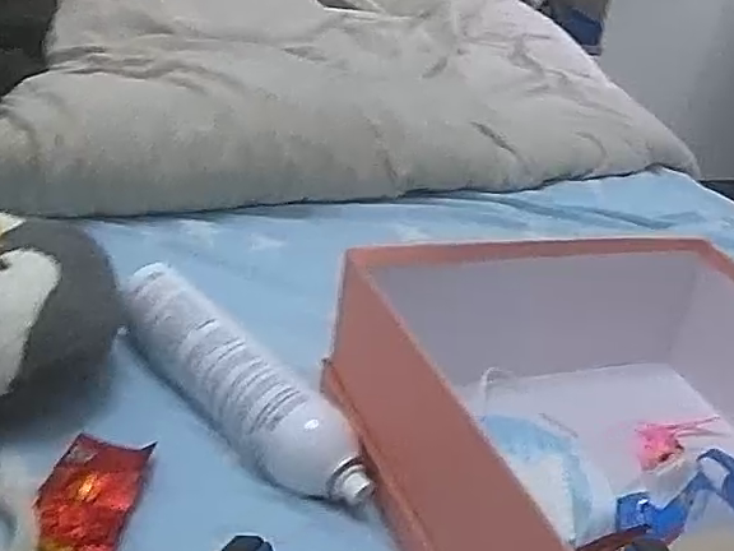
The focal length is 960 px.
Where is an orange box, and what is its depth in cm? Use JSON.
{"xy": [453, 417], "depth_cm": 48.0}
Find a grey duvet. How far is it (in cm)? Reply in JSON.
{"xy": [300, 86], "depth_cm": 85.6}
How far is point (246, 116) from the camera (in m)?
0.804
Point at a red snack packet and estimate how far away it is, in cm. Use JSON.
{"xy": [89, 494], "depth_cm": 51.4}
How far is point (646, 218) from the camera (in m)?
1.031
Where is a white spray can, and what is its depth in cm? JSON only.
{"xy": [249, 392], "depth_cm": 56.9}
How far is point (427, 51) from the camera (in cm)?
119.0
